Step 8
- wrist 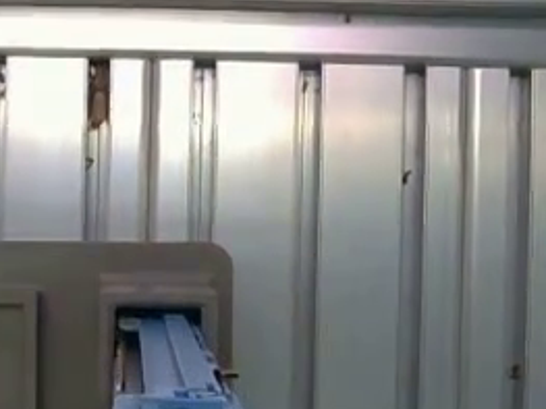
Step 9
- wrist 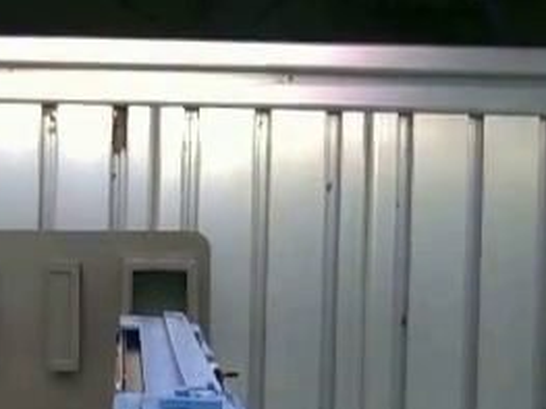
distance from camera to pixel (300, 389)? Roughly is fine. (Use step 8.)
Somewhere near 32 centimetres.
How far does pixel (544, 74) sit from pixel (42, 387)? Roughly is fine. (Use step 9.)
Roughly 33 centimetres.
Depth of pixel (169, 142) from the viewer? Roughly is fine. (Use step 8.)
The camera is 31 centimetres from pixel (169, 142).
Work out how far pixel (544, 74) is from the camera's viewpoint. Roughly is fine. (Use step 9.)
Maybe 49 centimetres.
